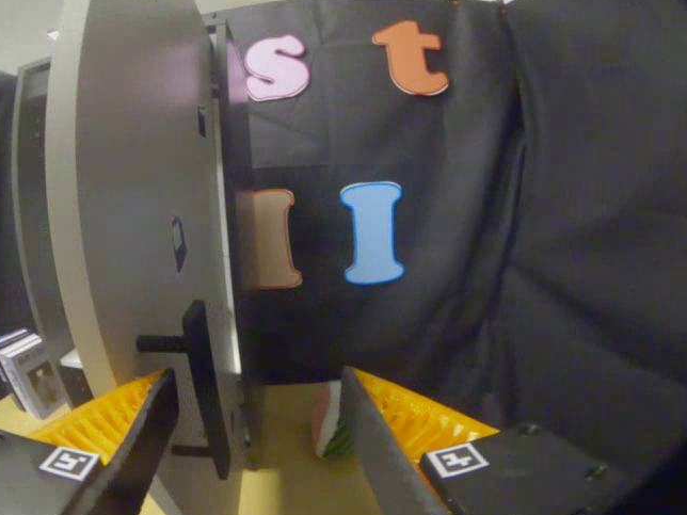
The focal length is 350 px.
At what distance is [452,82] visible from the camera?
0.76 metres

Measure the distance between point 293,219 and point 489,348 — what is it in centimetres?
69.6

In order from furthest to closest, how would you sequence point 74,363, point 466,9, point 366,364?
point 366,364 > point 466,9 > point 74,363

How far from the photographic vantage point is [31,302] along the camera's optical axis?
39.3 cm

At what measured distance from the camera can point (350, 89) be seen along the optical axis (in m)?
0.79

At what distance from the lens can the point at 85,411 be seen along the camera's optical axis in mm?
93

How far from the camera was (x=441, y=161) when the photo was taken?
832mm

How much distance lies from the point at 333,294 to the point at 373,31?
0.83 meters

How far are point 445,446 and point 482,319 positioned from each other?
90.8cm

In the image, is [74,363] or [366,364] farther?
[366,364]

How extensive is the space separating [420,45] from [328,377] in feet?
3.65

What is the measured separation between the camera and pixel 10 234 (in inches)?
29.85

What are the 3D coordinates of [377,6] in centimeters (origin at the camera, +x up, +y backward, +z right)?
(77.1, -71.8, 14.2)

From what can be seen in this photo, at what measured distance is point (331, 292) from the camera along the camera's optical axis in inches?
37.18

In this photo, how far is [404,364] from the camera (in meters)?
0.99

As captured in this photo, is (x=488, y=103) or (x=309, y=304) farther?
(x=309, y=304)

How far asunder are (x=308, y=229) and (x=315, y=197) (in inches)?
3.81

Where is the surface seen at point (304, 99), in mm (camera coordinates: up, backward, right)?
(461, -807, -83)

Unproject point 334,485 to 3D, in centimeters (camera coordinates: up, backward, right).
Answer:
(-52.3, -55.8, 1.5)

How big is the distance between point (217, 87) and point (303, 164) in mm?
447

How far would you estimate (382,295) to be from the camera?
93.8 centimetres

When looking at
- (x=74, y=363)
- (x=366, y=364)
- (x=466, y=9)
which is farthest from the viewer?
(x=366, y=364)

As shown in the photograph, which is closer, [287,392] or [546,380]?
[546,380]
